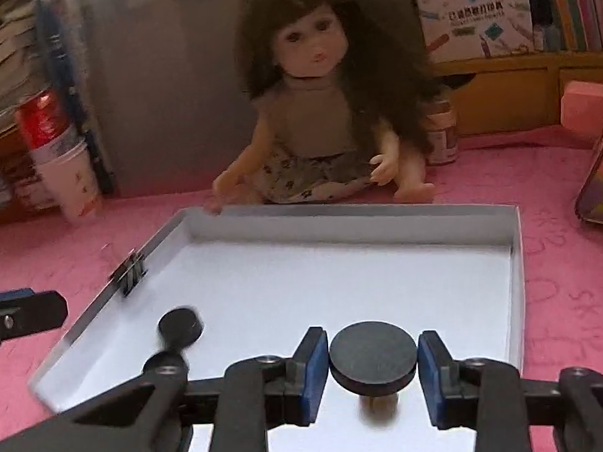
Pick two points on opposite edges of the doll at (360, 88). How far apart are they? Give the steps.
Real size ≈ 19.2 cm
Edge pixels: (242, 82), (439, 93)
Size in the image = √((439 - 242)² + (93 - 82)²) = 197 px
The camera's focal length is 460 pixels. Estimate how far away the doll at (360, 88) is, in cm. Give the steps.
Depth = focal length × real size / size in the image = 460 × 19.2 / 197 = 44.8 cm
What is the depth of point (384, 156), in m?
0.386
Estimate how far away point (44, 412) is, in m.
0.261
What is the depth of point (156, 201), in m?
0.514
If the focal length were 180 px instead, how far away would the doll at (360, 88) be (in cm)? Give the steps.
Depth = focal length × real size / size in the image = 180 × 19.2 / 197 = 17.5 cm
